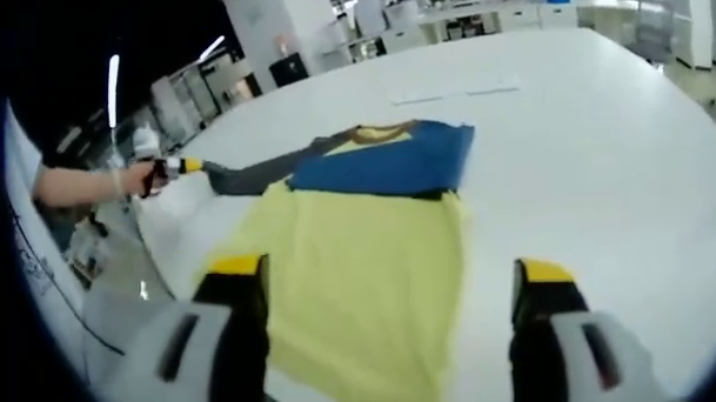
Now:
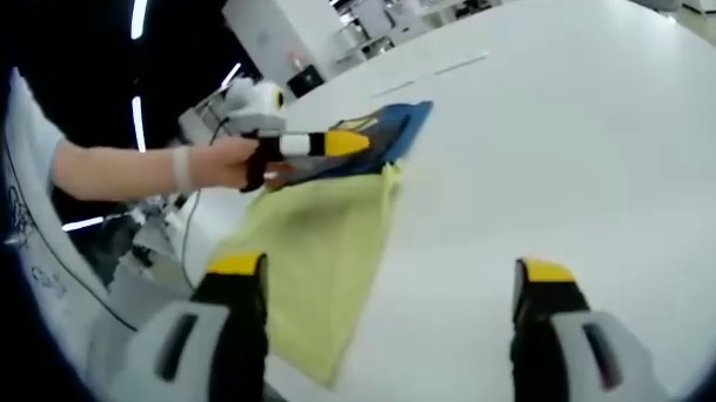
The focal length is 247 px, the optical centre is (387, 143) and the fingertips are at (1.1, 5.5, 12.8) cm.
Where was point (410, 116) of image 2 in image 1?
[456, 140]
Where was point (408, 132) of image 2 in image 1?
[459, 156]
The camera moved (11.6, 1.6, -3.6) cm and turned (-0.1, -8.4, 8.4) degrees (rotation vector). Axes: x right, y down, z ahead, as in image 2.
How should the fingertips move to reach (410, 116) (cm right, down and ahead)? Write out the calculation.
In image 1: (456, 140)
Lens distortion: small
With the camera's turn undone = (456, 140) rotated by (0.1, 8.4, -8.4) degrees = (496, 126)
Disparity in x = 496 − 410 = 86 px
Pixels from centre = 496 − 387 = 109 px
Depth = (focal length × move right − pixels from centre × move ahead) / disparity = (247 × 11.6 − 109 × (-3.6)) / 86 = (2865.2 − (-392.4)) / 86 = 3257.6 / 86 = 37.9 cm
Right of the camera = (x − centre x) × depth / focal length = (410 − 387) × 37.9 / 247 = 3.5 cm
Down from the camera = (y − centre y) × depth / focal length = (116 − 143) × 37.9 / 247 = -4.1 cm
Offset = (right, down, depth) − fingertips = (3.5, -4.1, 37.9) − (1.1, 5.5, 12.8) = (2.4, -9.6, 25.1) cm
Between the fingers? no
